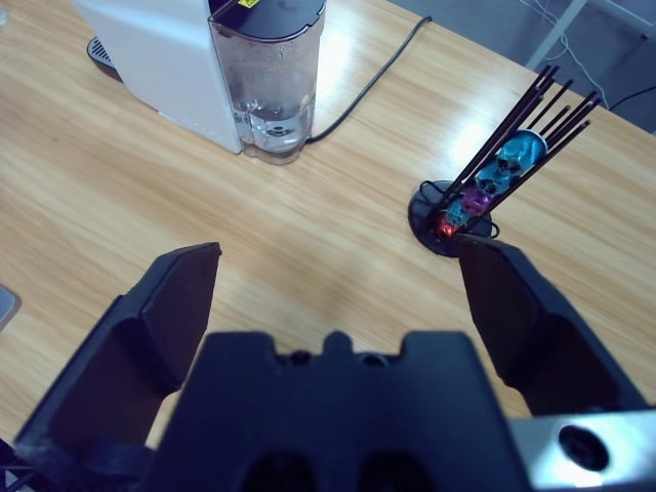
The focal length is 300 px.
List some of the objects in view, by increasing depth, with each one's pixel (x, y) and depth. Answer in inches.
1. white coffee machine: [240, 75]; 11.1 in
2. gray smartphone: [9, 301]; 11.7 in

